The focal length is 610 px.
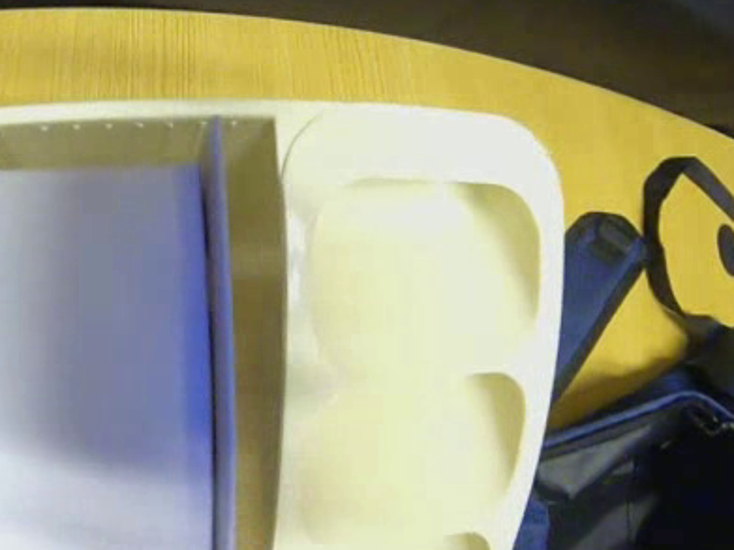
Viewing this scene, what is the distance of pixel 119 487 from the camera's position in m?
0.08

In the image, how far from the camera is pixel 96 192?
0.290 feet

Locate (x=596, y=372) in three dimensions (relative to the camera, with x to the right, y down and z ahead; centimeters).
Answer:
(17.5, 7.2, 41.3)

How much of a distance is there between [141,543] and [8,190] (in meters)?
0.07

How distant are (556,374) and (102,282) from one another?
339 mm

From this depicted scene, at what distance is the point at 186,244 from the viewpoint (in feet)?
0.30

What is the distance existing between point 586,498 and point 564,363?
10.3cm

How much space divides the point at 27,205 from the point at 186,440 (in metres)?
0.05

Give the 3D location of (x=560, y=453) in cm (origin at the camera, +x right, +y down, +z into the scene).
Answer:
(13.0, 11.6, 34.8)

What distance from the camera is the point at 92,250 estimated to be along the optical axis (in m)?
0.09

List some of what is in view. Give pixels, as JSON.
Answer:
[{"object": "bookshelf", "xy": [413, 395]}]

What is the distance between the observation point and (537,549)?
346 millimetres

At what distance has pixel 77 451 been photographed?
0.256ft

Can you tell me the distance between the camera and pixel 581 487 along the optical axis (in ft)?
1.18

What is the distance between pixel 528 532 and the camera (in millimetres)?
344
